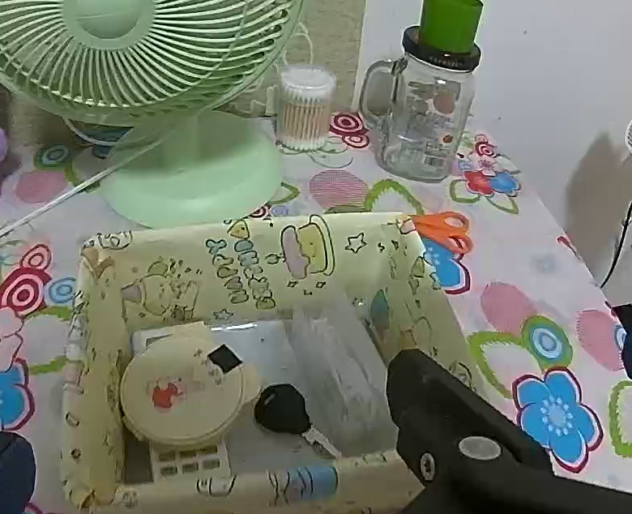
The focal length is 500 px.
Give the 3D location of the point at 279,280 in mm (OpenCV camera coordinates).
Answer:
(-23, 15, 312)

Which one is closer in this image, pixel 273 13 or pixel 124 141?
pixel 273 13

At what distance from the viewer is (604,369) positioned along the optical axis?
0.359m

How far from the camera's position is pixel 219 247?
0.928 ft

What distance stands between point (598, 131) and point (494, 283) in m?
0.504

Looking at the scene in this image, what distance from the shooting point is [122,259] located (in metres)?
0.272

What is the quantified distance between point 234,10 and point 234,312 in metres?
0.188

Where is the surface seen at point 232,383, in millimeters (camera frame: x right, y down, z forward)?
(-47, 72, 274)

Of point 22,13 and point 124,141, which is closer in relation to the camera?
point 22,13

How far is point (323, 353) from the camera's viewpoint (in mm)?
298

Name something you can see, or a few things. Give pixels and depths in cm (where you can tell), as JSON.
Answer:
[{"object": "clear pouch", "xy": [332, 367]}, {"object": "round cream case", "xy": [183, 389], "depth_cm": 26.7}, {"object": "white remote", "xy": [187, 461], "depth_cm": 25.0}, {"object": "box", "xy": [102, 376], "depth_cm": 23.5}, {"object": "black car key", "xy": [286, 411], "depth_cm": 29.5}]

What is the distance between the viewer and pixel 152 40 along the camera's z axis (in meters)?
0.246

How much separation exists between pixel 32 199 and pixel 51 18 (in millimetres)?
246

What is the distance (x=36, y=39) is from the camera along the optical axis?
232 mm

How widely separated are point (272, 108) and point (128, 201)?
0.620 feet

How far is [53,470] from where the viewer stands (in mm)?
255

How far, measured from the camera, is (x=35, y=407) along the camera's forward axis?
0.924 feet

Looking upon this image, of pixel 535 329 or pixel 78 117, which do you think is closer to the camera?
pixel 78 117
